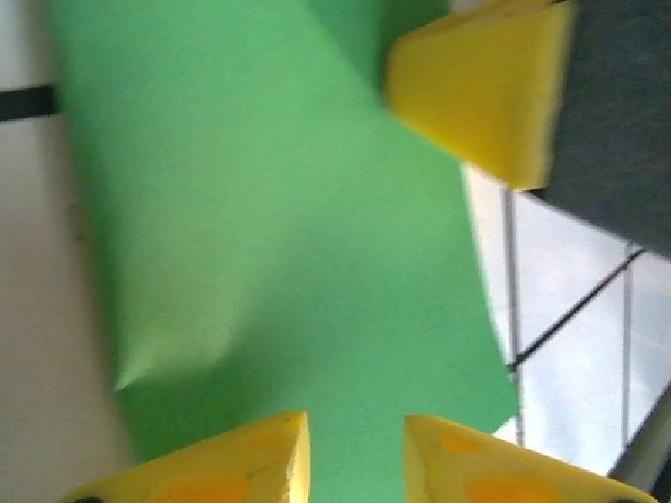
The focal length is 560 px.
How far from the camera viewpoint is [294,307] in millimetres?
113

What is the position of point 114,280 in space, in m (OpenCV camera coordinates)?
(-0.034, 0.004, 0.087)

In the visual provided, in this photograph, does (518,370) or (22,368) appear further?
(518,370)

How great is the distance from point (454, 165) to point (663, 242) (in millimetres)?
54

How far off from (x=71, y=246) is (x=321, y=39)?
0.060 metres

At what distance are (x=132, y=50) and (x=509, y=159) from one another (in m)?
0.067

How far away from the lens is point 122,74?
0.083 meters

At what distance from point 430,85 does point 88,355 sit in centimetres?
7.9

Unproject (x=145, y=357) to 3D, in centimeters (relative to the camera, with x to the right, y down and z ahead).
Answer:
(-3.1, 1.7, 9.2)

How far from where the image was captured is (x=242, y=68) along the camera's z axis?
9.7cm

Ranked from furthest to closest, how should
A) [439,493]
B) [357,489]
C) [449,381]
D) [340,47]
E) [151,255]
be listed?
[449,381], [357,489], [340,47], [151,255], [439,493]

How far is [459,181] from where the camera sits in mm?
147

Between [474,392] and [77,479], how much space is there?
11.3 centimetres

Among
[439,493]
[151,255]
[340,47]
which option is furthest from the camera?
[340,47]

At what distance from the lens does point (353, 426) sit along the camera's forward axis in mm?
130

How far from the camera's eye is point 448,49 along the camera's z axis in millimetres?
106

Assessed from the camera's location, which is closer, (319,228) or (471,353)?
(319,228)

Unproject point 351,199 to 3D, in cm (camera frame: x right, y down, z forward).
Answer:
(0.4, -1.1, 12.0)

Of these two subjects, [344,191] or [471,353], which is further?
[471,353]

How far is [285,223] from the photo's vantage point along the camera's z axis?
4.27 inches

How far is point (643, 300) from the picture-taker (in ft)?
0.881

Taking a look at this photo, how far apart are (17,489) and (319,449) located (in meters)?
0.060

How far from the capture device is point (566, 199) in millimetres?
104
